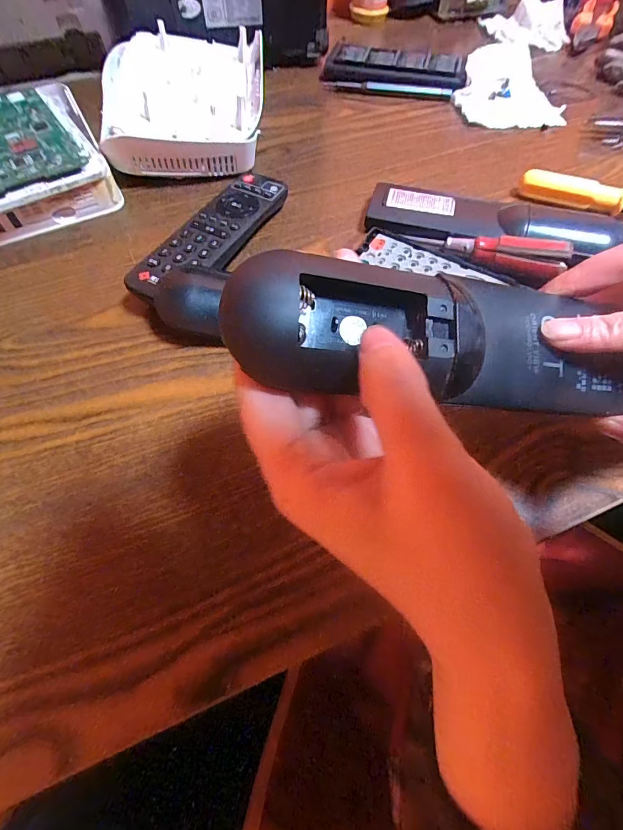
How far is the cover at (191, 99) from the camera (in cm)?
36.7
